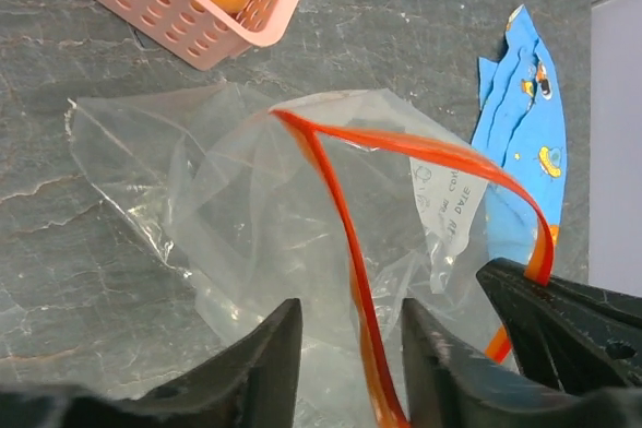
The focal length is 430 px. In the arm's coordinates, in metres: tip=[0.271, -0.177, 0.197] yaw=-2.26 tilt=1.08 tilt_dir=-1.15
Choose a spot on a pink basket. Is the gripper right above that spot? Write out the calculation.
Pink basket: pixel (180, 19)
Where the gripper would land: (177, 289)
Offset right in the image ≈ -0.017 m
Offset up in the image ≈ 0.158 m
Image right, in the arm's axes = (cos(yaw), sin(yaw)) = (cos(-2.26), sin(-2.26)) = (-0.636, -0.772)
Image up, in the arm's axes = (-sin(yaw), cos(yaw)) = (0.772, -0.636)
Move = offset right * image right + offset up * image up = -0.017 * (-0.636, -0.772) + 0.158 * (0.772, -0.636) = (0.133, -0.087) m
Goal = tip + move = (0.271, -0.177) + (0.133, -0.087) = (0.404, -0.264) m
Length of the move = sqrt(0.133^2 + (-0.087)^2) = 0.159 m
Lined up (within 0.02 m)? 0.159 >= 0.02, so no
